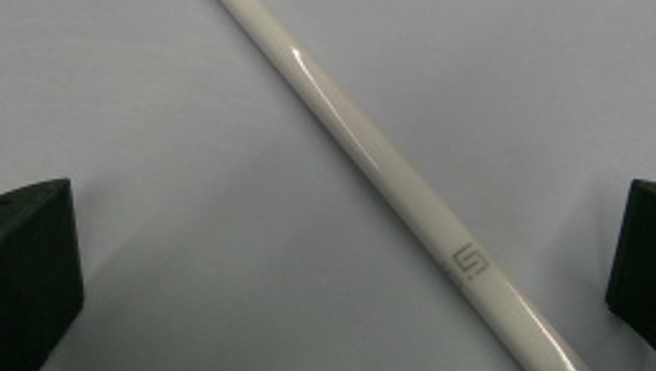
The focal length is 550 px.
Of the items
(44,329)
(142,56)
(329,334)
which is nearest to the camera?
(44,329)

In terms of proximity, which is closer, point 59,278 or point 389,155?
point 59,278

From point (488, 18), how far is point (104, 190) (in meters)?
0.092

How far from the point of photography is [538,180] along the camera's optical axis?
4.35 inches

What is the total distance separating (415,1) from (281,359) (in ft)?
0.278

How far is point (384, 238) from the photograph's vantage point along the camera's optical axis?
10.4 centimetres

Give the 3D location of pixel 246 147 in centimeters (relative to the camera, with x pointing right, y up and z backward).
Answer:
(-1.7, 0.8, -11.0)

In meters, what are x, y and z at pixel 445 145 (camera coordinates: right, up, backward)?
(0.024, 0.008, -0.113)

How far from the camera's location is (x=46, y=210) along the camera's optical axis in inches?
2.91

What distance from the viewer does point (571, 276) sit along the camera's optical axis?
10.3 centimetres

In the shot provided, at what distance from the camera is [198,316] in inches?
3.79

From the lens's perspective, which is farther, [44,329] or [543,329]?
[543,329]

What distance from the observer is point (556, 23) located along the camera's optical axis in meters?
0.127

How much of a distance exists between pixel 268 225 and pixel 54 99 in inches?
2.13

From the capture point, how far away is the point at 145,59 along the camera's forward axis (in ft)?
0.385

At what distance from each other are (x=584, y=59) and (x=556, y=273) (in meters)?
0.050

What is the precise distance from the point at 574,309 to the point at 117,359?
0.080m

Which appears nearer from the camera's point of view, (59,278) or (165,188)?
(59,278)

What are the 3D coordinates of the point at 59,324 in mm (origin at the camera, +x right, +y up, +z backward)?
(-41, -21, -81)

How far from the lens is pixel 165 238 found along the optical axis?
10.2cm

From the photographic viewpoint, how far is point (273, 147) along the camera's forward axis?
0.110 meters

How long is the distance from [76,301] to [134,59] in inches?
2.12

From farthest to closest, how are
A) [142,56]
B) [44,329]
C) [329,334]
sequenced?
[142,56] > [329,334] > [44,329]
